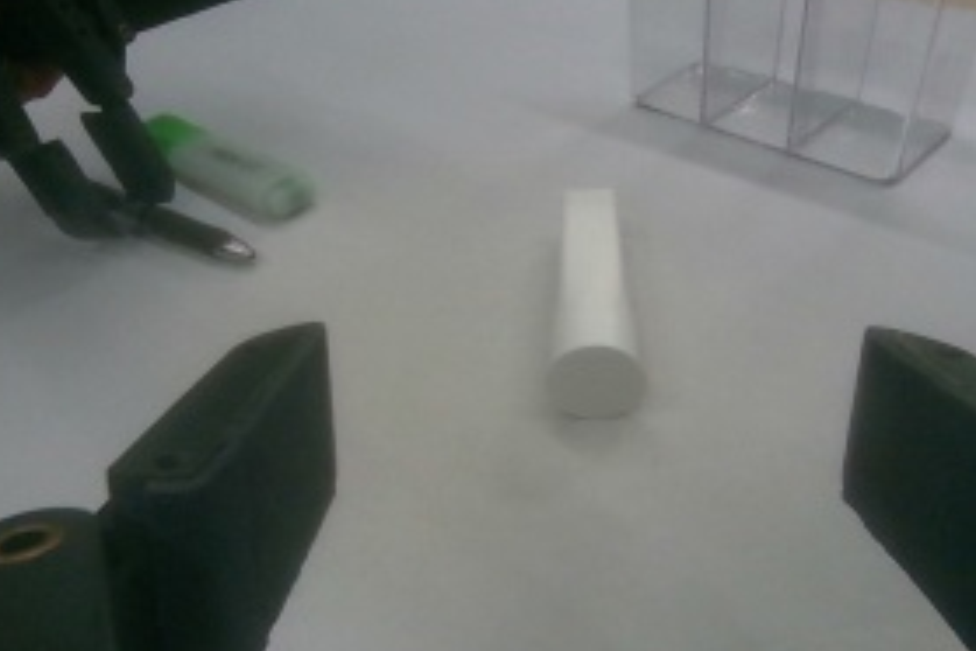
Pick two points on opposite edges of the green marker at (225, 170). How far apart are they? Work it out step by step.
Actual size ≈ 2.6 cm
Opposite edges: (213, 199), (237, 144)
Size in the image = √((237 - 213)² + (199 - 144)²) = 60 px
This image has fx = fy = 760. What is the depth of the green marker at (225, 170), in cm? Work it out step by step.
Depth = focal length · actual size / size in the image = 760 · 2.6 / 60 = 32.9 cm
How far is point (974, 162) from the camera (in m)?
0.292
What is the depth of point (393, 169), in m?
0.331
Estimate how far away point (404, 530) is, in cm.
19.2
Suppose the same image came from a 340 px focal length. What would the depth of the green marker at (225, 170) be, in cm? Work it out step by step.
Depth = focal length · actual size / size in the image = 340 · 2.6 / 60 = 14.7 cm
